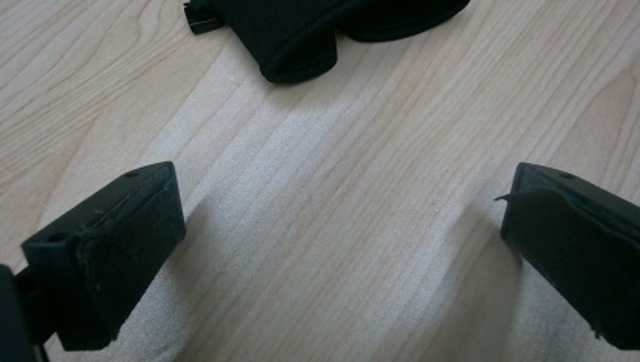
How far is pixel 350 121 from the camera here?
110 mm

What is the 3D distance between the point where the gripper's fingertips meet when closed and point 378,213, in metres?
0.018

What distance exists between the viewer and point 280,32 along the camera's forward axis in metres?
0.103

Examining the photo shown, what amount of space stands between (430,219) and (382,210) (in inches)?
0.57

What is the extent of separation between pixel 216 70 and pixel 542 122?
0.115 m

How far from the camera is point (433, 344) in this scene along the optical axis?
3.32 inches

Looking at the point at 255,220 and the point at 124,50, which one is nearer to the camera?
the point at 255,220

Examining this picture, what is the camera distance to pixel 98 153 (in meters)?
0.105

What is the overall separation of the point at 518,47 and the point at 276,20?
0.090 meters

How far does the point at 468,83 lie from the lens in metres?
0.116

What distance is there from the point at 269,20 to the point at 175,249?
7.7 centimetres

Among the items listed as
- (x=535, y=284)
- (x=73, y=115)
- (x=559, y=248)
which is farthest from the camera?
(x=73, y=115)

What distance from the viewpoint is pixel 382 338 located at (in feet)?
0.278

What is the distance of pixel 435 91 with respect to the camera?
11.4cm

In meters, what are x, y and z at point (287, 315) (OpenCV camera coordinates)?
(-0.009, 0.036, 0.087)

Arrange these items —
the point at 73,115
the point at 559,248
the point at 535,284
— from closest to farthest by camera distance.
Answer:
the point at 559,248 → the point at 535,284 → the point at 73,115

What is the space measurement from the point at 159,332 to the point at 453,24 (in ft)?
0.472

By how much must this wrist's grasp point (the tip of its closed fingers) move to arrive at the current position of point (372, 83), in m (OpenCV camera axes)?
(0.008, -0.036, 0.004)

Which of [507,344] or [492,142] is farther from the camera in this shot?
[492,142]

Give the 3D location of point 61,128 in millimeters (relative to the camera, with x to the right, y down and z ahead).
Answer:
(-86, -17, 108)

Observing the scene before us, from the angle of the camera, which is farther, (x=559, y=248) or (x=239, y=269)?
(x=239, y=269)

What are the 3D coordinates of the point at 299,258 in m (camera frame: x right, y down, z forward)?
(-0.006, 0.022, 0.092)

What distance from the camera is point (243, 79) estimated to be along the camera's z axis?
116 mm

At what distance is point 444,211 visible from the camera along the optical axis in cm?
9.8

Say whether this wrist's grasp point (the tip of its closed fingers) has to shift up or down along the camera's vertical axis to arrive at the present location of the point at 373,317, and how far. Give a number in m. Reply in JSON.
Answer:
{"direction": "down", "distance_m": 0.034}

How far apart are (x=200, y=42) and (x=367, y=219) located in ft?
0.297

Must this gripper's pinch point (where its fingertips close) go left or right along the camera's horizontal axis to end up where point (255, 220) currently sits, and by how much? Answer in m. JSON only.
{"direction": "left", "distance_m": 0.029}
